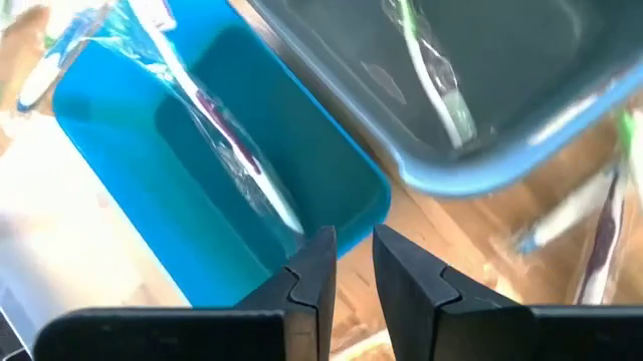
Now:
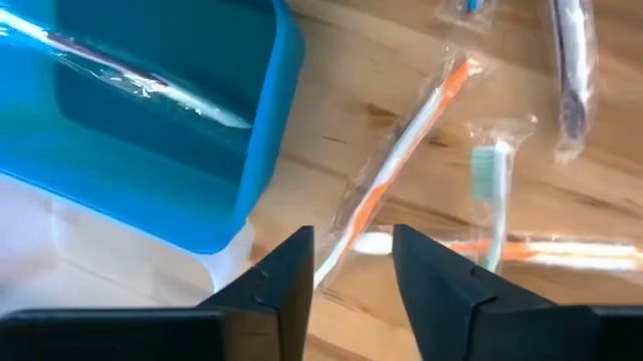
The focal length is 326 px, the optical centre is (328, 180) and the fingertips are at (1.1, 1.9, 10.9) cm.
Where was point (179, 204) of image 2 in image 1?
[215, 272]
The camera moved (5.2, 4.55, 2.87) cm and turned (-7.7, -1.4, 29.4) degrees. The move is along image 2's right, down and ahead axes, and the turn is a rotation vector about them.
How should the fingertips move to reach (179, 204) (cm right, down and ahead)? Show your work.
Match in image 1: (215, 272)
Lens distortion: small
Without the rotation = (215, 272) rotated by (7.7, 1.4, -29.4) degrees = (274, 267)
Parallax in x = 274 - 179 = 95 px
Pixels from centre = 274 - 328 = -54 px
Depth = (focal length · move right - pixels from centre · move ahead) / parallax = (326 · 5.2 - (-54) · 2.87) / 95 = (1695.2 - (-154.98)) / 95 = 1850.18 / 95 = 19.5 cm
Right of the camera = (x - centre x) · depth / focal length = (179 - 328) · 19.5 / 326 = -8.9 cm
Down from the camera = (y - centre y) · depth / focal length = (204 - 180) · 19.5 / 326 = 1.4 cm
From the fingertips = (right, down, depth) - fingertips = (-8.9, 1.4, 19.5) - (1.1, 1.9, 10.9) = (-10.0, -0.5, 8.6) cm
Would the fingertips close on that exact spot? no
